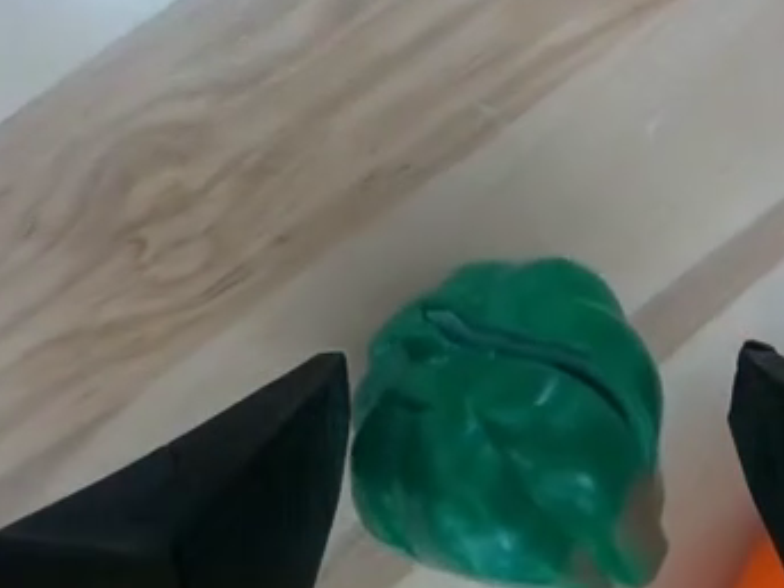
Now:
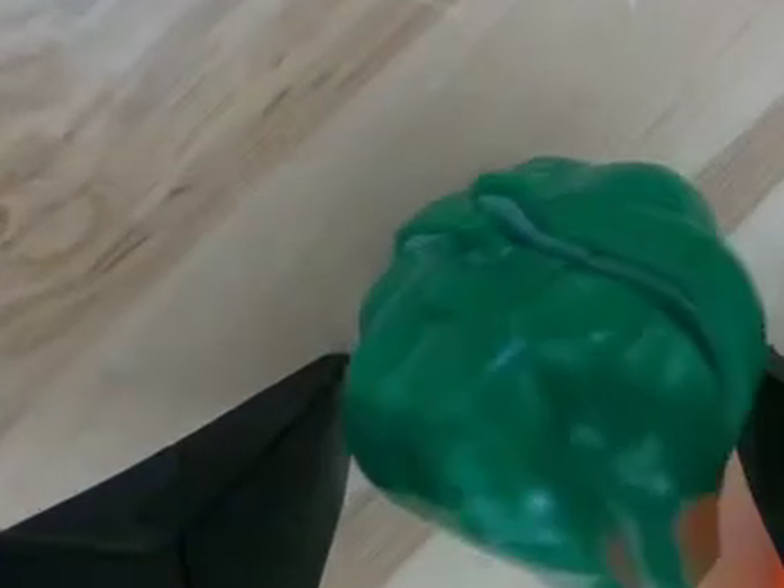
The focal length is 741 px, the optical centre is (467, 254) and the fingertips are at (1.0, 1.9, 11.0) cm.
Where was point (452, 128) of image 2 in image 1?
[498, 216]
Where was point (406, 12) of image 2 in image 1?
[478, 123]
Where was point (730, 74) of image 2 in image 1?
[717, 198]
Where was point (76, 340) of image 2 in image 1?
[182, 349]
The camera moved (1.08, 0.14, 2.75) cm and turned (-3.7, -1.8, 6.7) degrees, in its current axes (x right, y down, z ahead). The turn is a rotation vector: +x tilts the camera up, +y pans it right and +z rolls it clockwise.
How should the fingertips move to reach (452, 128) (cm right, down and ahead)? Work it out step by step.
Same point in image 1: (498, 216)
Lens distortion: small
Without the rotation = (498, 216) rotated by (3.7, 1.8, -6.7) degrees = (514, 163)
Shift in x = 514 - 452 = 62 px
Pixels from centre = 514 - 467 = 47 px
Depth = (focal length * move right - pixels from centre * move ahead) / shift = (741 * 1.08 - 47 * 2.75) / 62 = (800.28 - 129.25) / 62 = 671.03 / 62 = 10.8 cm
Right of the camera = (x - centre x) * depth / focal length = (452 - 467) * 10.8 / 741 = -0.2 cm
Down from the camera = (y - centre y) * depth / focal length = (128 - 254) * 10.8 / 741 = -1.8 cm
From the fingertips = (right, down, depth) - fingertips = (-0.2, -1.8, 10.8) - (1.0, 1.9, 11.0) = (-1.2, -3.7, -0.2) cm
Is that point where the fingertips would close? no
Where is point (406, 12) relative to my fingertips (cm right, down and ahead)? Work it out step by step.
Same point in image 1: (478, 123)
Lens distortion: small
Without the rotation = (478, 123) rotated by (3.7, 1.8, -6.7) degrees = (483, 71)
Shift in x = 483 - 406 = 77 px
Pixels from centre = 483 - 467 = 16 px
Depth = (focal length * move right - pixels from centre * move ahead) / shift = (741 * 1.08 - 16 * 2.75) / 77 = (800.28 - 44) / 77 = 756.28 / 77 = 9.8 cm
Right of the camera = (x - centre x) * depth / focal length = (406 - 467) * 9.8 / 741 = -0.8 cm
Down from the camera = (y - centre y) * depth / focal length = (12 - 254) * 9.8 / 741 = -3.2 cm
From the fingertips = (right, down, depth) - fingertips = (-0.8, -3.2, 9.8) - (1.0, 1.9, 11.0) = (-1.8, -5.1, -1.2) cm
Is that point where the fingertips would close? no
